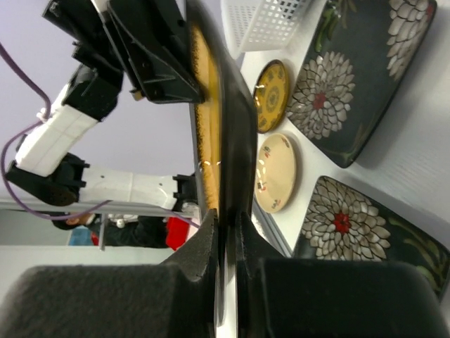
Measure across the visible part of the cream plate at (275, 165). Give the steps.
True size ≈ 14.4 cm
Edge pixels: (272, 211), (279, 133)
Size in the image = √((279 - 272)² + (211 - 133)²) = 78 px
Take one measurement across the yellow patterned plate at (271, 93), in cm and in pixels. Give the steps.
True size ≈ 14.1 cm
Edge pixels: (271, 61), (271, 129)
Size in the image = 129 - 61 = 68 px
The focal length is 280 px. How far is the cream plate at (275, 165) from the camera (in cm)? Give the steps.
Depth = focal length · true size / size in the image = 280 · 14.4 / 78 = 51.7 cm
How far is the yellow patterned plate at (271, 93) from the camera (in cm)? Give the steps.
Depth = focal length · true size / size in the image = 280 · 14.1 / 68 = 58.1 cm
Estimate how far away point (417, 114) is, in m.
0.28
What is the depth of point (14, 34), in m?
0.61
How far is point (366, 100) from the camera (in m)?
0.33
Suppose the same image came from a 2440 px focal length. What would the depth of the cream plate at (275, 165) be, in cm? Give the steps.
Depth = focal length · true size / size in the image = 2440 · 14.4 / 78 = 450.5 cm
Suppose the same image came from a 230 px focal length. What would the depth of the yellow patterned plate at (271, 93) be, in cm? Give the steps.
Depth = focal length · true size / size in the image = 230 · 14.1 / 68 = 47.7 cm
